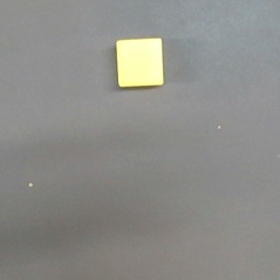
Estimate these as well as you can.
Please work out how wide the yellow block at (138, 61) is. I need it in cm. Roughly is fine.
5 centimeters

Estimate the camera's range to the yellow block at (138, 61). I need it in cm. Roughly is fine.
Maybe 49 centimeters.

